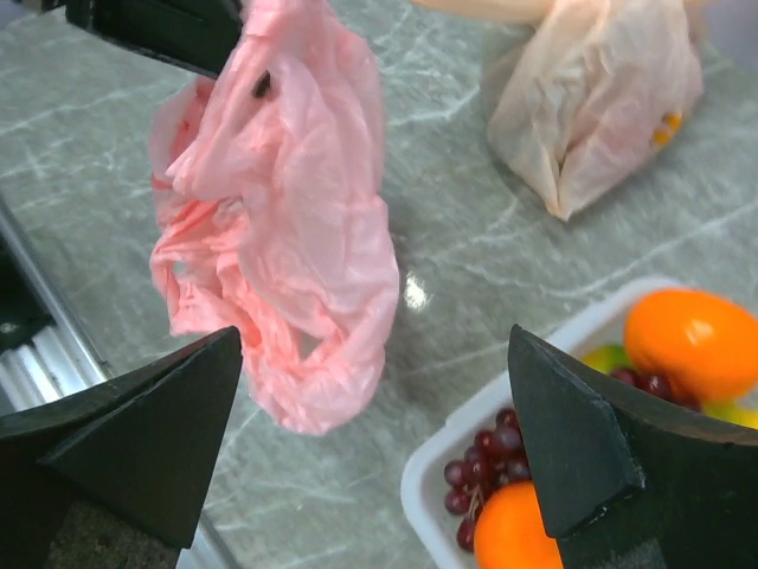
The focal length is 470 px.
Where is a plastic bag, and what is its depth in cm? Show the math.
Location: (588, 95)
Opposite edges: (486, 110), (691, 110)
Apparent span = 691 - 486 = 205 px
Physical span: about 17.7 cm
Distance from the camera = focal length * physical span / apparent span = 470 * 17.7 / 205 = 40.6 cm
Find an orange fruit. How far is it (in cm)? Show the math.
Location: (691, 337)
Opposite edges: (691, 289), (691, 395)
Apparent span = 395 - 289 = 106 px
Physical span: about 6.8 cm
Distance from the camera = focal length * physical span / apparent span = 470 * 6.8 / 106 = 30.2 cm
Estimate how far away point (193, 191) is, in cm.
20.6
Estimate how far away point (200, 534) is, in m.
0.427
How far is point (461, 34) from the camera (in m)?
0.521
